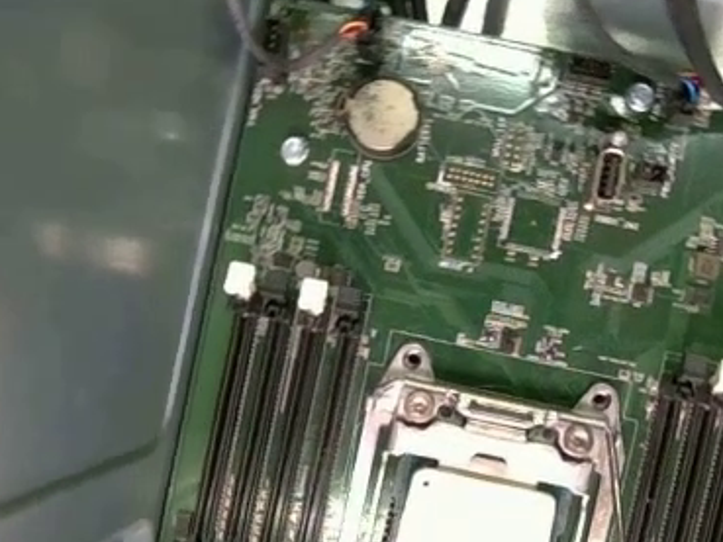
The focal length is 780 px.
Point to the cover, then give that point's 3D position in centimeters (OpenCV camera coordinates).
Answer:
(486, 419), at (3.6, 4.2, 21.4)

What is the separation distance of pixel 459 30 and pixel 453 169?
0.040 metres

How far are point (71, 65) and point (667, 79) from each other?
16.0 cm

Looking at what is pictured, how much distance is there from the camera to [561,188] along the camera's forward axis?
0.730 ft

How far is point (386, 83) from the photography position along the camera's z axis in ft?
0.738

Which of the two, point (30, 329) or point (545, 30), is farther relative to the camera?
point (545, 30)

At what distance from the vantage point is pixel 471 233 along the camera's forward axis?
0.737ft

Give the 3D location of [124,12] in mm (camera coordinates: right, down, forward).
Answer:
(-46, -50, 161)

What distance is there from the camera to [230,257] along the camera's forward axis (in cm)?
23.3

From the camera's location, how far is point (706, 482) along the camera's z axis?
208mm

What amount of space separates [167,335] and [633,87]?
0.487ft

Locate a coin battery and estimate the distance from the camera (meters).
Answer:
(383, 118), 0.224 meters

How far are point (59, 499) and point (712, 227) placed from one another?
0.184 meters

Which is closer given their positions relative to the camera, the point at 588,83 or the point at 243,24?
the point at 243,24

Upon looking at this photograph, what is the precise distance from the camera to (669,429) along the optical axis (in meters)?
0.210

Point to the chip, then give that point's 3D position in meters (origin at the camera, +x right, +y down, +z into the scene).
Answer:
(467,537), at (0.030, 0.075, 0.211)

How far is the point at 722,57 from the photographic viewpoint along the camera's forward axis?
0.232 m

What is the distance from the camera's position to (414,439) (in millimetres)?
215

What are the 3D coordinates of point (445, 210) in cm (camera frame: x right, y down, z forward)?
(2.5, -1.7, 22.6)
